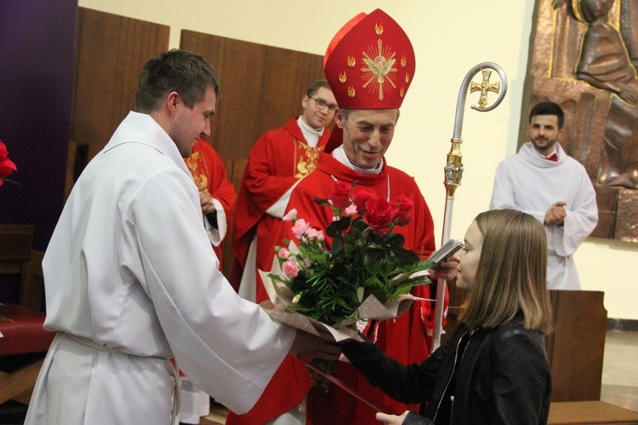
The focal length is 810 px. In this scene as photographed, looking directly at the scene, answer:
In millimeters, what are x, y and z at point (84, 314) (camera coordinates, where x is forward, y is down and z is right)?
(2066, 261, -598)

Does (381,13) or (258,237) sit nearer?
(381,13)

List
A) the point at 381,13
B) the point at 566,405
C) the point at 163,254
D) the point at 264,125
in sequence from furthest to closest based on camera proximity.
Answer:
1. the point at 264,125
2. the point at 566,405
3. the point at 381,13
4. the point at 163,254

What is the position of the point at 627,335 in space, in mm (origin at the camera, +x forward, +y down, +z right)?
(8836, 1347, 3367)

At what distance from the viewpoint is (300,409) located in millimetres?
2637

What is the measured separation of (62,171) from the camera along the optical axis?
16.0 feet

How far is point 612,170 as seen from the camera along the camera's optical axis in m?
8.74

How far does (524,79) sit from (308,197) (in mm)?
6264

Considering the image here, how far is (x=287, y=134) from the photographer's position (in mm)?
5699

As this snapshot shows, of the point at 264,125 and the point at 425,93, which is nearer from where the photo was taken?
the point at 264,125

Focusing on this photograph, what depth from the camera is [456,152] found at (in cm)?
265

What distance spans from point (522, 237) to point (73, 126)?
13.6 feet

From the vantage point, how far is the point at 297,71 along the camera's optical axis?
6.43 m

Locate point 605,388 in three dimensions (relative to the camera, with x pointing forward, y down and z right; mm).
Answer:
(6125, 1333, 2167)

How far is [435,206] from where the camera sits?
8328 millimetres

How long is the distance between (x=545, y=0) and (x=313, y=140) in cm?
390

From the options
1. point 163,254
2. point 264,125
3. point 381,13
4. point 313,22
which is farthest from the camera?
point 313,22

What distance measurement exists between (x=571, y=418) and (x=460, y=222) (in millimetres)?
3993

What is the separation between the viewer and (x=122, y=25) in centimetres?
571

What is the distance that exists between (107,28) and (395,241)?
412cm

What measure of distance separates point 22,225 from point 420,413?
115 inches

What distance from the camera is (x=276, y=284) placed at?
2266 millimetres

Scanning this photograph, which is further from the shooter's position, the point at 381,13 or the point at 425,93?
the point at 425,93
